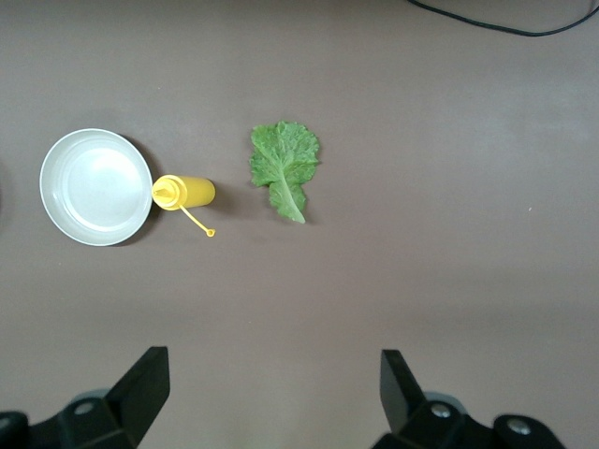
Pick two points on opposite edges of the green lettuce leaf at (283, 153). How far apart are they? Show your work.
Physical span ~ 14.1 cm
Edge pixels: (271, 205), (291, 122)
Span in pixels = sqrt((291 - 271)**2 + (205 - 122)**2) = 85 px
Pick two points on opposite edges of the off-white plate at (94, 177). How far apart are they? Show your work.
Physical span ~ 19.8 cm
Edge pixels: (96, 129), (96, 245)
Span in pixels = 245 - 129 = 116 px
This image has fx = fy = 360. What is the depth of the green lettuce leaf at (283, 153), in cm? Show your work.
Distance = focal length * physical span / span in pixels = 360 * 14.1 / 85 = 59.7 cm
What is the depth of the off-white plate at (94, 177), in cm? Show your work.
Distance = focal length * physical span / span in pixels = 360 * 19.8 / 116 = 61.4 cm
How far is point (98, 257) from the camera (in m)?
0.651
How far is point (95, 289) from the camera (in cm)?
65.9
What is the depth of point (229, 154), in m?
0.617
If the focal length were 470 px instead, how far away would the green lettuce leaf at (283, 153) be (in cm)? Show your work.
Distance = focal length * physical span / span in pixels = 470 * 14.1 / 85 = 78.0 cm
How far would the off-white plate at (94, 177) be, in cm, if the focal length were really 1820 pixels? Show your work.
Distance = focal length * physical span / span in pixels = 1820 * 19.8 / 116 = 310.7 cm
